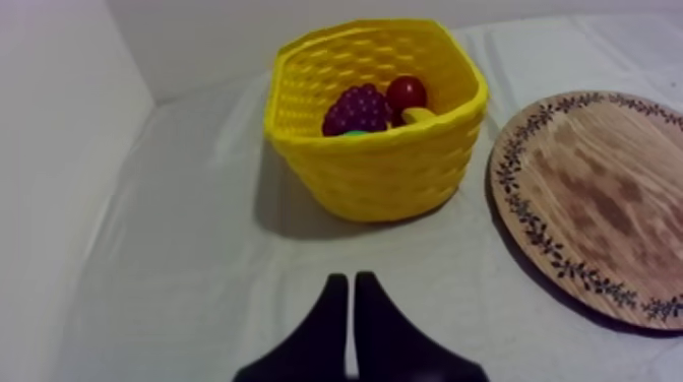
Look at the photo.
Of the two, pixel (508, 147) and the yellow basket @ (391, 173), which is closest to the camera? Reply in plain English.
The yellow basket @ (391, 173) is closer.
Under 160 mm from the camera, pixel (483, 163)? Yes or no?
no
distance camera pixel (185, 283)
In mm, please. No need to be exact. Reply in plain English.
I'd say 354 mm.
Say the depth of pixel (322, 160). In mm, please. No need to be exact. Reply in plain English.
The depth is 293 mm.
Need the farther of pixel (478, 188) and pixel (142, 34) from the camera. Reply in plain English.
Pixel (142, 34) is deeper.
